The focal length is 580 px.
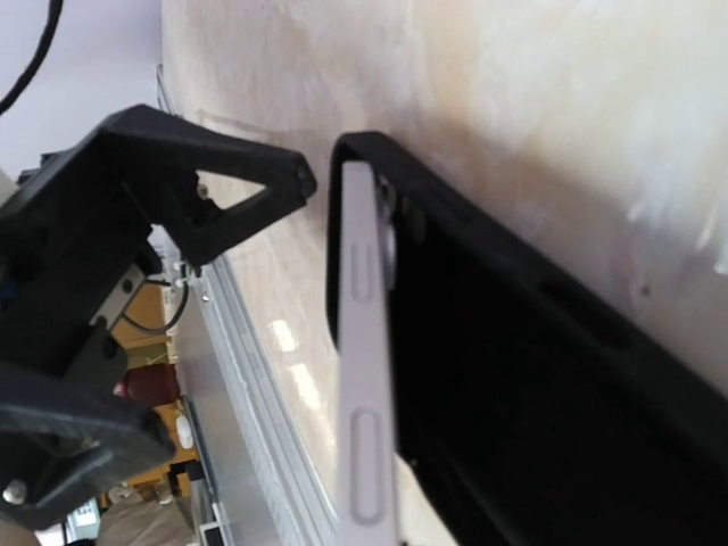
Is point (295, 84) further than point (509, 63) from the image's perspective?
Yes

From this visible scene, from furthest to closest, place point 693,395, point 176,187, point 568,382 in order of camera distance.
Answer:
point 176,187 → point 568,382 → point 693,395

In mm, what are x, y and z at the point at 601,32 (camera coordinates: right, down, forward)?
(39, -39, 86)

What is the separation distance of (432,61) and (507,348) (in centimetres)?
7.0

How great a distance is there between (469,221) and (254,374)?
0.941 feet

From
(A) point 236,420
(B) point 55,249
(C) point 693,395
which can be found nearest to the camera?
(C) point 693,395

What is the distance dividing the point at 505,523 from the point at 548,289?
5.8 centimetres

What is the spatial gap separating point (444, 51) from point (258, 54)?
160mm

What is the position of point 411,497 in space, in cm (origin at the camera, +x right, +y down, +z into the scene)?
(1.7, 7.2, 17.8)

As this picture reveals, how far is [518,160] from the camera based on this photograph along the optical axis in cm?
11.1

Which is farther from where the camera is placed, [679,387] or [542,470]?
[542,470]

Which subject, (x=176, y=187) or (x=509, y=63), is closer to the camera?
(x=509, y=63)

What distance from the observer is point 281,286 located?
0.280 m

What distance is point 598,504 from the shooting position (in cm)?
9.1

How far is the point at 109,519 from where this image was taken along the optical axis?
2717 mm

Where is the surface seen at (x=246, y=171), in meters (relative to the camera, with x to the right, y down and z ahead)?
(-0.036, -0.033, 0.184)

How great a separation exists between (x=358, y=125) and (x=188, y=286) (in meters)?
0.450

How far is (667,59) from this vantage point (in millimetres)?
76

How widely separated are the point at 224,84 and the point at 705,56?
30.4 centimetres

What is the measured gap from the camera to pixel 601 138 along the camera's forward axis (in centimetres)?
9.0

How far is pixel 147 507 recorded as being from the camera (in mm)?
2789

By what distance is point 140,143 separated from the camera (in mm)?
191

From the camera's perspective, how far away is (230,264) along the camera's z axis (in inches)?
15.47
